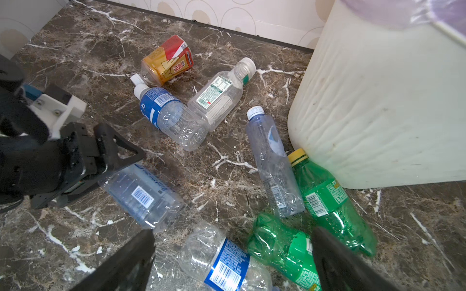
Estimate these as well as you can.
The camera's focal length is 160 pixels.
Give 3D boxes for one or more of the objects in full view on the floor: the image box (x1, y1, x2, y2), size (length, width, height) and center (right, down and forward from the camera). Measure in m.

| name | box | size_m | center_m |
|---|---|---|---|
| clear plastic bottle | [134, 84, 208, 151] | [0.164, 0.056, 0.065] | [-0.123, -0.051, 0.309] |
| clear plastic bottle | [188, 57, 256, 132] | [0.160, 0.058, 0.061] | [-0.008, -0.097, 0.329] |

